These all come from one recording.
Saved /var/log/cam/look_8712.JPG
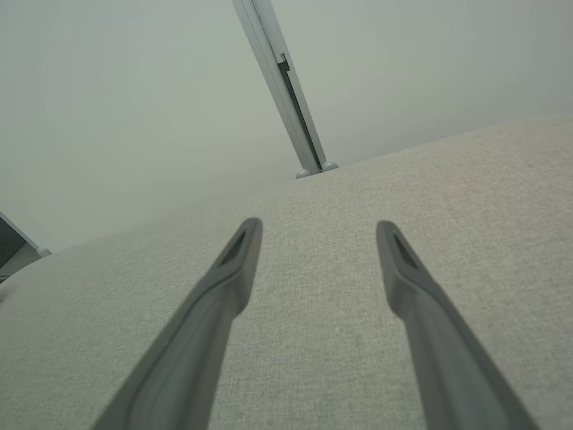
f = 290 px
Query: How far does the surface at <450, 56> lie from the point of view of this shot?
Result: 53.0 centimeters
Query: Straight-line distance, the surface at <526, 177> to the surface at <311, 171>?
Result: 52.2 centimeters
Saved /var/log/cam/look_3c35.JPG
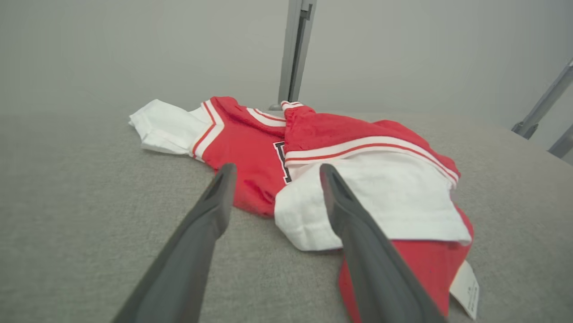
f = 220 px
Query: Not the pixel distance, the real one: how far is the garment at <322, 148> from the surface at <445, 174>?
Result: 10.4 centimeters
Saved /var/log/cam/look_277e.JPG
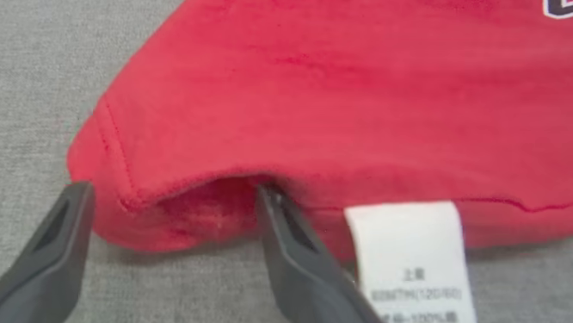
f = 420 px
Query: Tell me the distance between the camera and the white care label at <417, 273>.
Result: 10.5 centimeters
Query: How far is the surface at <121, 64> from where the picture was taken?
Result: 17.1 centimeters
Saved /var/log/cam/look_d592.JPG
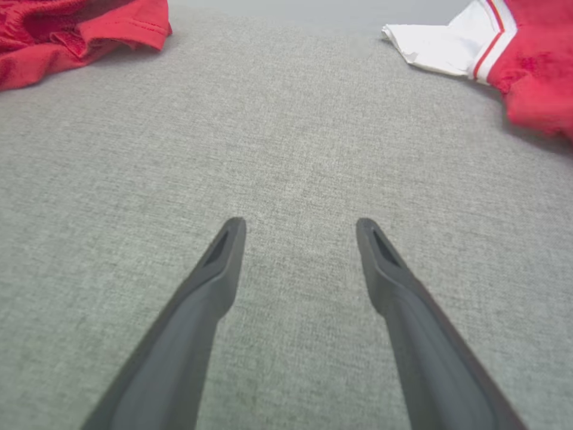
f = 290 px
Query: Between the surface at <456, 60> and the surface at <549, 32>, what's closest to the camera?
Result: the surface at <549, 32>
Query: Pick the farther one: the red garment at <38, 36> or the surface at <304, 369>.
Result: the red garment at <38, 36>
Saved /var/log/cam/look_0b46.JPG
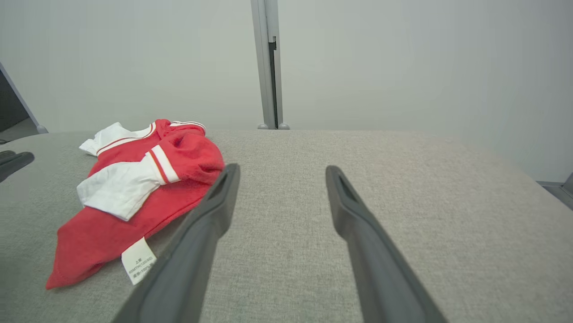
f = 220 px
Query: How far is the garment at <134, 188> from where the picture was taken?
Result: 19.8 centimeters
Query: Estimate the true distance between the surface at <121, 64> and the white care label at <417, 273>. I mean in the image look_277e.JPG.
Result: 13.7 centimeters
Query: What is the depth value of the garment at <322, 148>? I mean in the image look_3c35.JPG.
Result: 22.1 centimeters
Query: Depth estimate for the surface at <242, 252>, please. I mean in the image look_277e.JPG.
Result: 12.1 centimeters
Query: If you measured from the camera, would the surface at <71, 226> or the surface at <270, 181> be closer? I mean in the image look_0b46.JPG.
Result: the surface at <71, 226>
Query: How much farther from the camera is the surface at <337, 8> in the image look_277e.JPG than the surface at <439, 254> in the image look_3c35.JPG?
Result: 4.9 centimeters
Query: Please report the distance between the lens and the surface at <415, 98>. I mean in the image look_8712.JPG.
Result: 58.8 centimeters
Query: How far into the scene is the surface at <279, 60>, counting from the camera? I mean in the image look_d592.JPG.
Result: 24.4 centimeters
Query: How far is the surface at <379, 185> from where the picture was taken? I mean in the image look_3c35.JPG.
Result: 15.0 centimeters
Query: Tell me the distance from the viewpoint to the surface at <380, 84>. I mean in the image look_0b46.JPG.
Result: 61.9 centimeters
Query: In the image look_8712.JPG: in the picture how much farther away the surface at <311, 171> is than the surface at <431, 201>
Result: 46.7 centimeters
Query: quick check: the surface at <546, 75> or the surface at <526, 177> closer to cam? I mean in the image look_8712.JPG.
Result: the surface at <526, 177>
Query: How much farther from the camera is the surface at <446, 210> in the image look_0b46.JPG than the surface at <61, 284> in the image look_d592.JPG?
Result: 11.3 centimeters
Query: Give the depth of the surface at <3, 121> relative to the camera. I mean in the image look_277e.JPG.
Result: 14.2 centimeters
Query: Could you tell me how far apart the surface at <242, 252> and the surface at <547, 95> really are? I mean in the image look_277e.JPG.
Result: 12.9 centimeters
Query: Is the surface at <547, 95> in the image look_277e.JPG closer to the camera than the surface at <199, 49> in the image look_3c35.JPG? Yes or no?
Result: yes
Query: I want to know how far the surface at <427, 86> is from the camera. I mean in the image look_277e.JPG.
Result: 16.5 centimeters
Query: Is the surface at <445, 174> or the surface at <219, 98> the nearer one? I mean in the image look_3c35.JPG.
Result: the surface at <445, 174>
